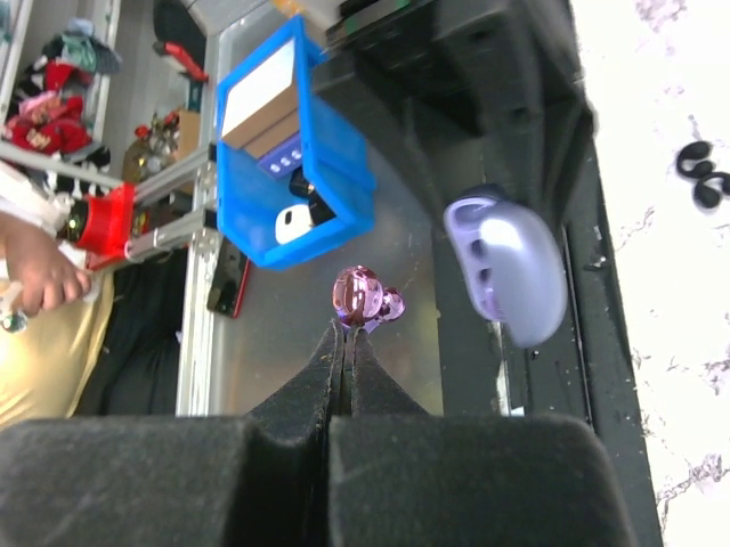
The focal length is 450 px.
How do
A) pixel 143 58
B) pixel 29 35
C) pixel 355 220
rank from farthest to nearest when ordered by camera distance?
pixel 143 58 > pixel 29 35 > pixel 355 220

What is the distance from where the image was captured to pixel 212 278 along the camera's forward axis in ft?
2.22

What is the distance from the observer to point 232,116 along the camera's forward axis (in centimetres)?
52.2

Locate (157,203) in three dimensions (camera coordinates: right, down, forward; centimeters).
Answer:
(-41.0, -14.2, 86.9)

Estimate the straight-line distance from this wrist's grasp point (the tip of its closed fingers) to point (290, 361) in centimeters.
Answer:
42.4

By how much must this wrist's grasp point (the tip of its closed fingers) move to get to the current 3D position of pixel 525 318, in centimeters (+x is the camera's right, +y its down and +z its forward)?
(6.5, -0.4, 1.8)

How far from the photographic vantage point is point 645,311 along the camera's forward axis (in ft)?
1.07

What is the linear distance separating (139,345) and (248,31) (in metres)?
0.63

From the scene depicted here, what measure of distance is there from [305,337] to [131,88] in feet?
6.81

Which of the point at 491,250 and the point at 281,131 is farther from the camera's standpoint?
the point at 281,131

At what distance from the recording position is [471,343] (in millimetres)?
408

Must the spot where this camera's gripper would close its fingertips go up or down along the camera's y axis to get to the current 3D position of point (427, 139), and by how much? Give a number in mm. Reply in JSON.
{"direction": "up", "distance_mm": 75}

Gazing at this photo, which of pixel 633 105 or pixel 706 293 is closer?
pixel 706 293

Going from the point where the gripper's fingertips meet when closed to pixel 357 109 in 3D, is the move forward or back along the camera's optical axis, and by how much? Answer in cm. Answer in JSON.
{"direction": "forward", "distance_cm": 1.9}

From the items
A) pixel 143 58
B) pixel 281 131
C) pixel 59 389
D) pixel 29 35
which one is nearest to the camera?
pixel 281 131

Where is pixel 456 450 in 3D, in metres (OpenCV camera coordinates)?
(0.006, 0.013, 0.032)

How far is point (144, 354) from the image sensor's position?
0.88m

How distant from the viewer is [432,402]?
42.1 cm

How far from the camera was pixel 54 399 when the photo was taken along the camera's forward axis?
34.25 inches

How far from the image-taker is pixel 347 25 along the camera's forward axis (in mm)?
155

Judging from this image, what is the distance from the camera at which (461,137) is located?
0.21 meters

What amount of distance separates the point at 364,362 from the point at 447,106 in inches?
5.25

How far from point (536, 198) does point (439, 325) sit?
0.28m

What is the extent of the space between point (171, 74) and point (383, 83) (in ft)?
8.13

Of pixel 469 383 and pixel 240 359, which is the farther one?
pixel 240 359

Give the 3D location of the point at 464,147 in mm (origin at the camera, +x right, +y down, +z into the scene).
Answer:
(45, -60, 209)

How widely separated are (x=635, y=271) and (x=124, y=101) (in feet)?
7.55
